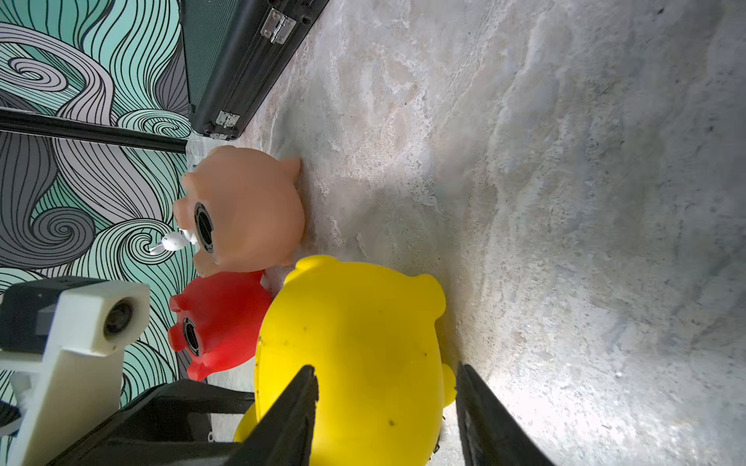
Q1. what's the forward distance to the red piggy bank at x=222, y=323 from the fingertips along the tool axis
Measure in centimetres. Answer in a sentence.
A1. Along the gripper's pointing direction, the red piggy bank at x=222, y=323 lies ahead of the fingertips by 15.3 centimeters.

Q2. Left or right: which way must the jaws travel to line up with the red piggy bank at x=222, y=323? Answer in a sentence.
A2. Horizontally, the red piggy bank at x=222, y=323 is offset from the gripper to the left.

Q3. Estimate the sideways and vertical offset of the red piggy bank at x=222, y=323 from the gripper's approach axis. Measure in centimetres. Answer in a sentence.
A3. To center the red piggy bank at x=222, y=323 on the tool axis, the gripper moves 17.7 centimeters to the left and 12.9 centimeters down.

